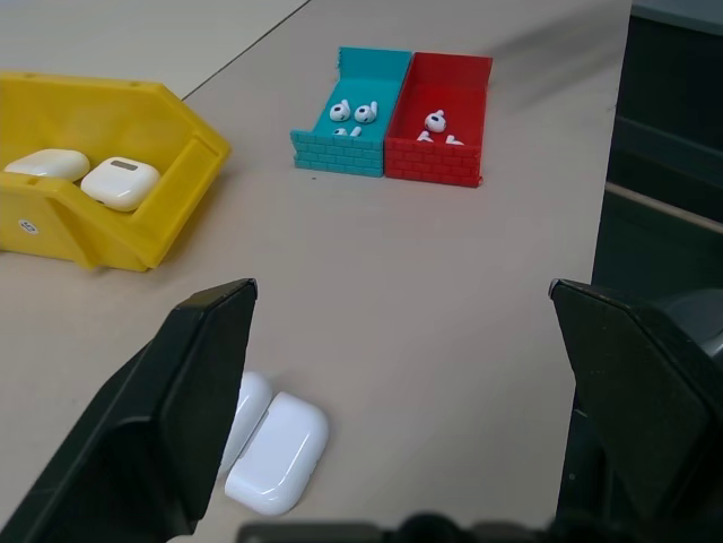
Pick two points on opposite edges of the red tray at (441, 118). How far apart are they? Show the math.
Real size ≈ 7.5 cm
Edges: (395, 114), (482, 122)
Size in the image = √((482 - 395)² + (122 - 114)²) = 87 px
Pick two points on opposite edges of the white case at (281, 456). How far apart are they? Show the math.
Real size ≈ 3.1 cm
Edges: (249, 441), (312, 472)
Size in the image = √((312 - 249)² + (472 - 441)²) = 70 px
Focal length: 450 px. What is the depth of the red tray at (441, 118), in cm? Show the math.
Depth = focal length · real size / size in the image = 450 · 7.5 / 87 = 38.8 cm
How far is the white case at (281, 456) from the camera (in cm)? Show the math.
Depth = focal length · real size / size in the image = 450 · 3.1 / 70 = 19.9 cm
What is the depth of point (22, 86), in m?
0.312
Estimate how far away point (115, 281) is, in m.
0.279
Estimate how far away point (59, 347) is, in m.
0.251
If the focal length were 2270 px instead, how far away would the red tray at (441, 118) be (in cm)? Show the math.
Depth = focal length · real size / size in the image = 2270 · 7.5 / 87 = 195.7 cm
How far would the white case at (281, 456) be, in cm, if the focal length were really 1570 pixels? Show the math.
Depth = focal length · real size / size in the image = 1570 · 3.1 / 70 = 69.5 cm
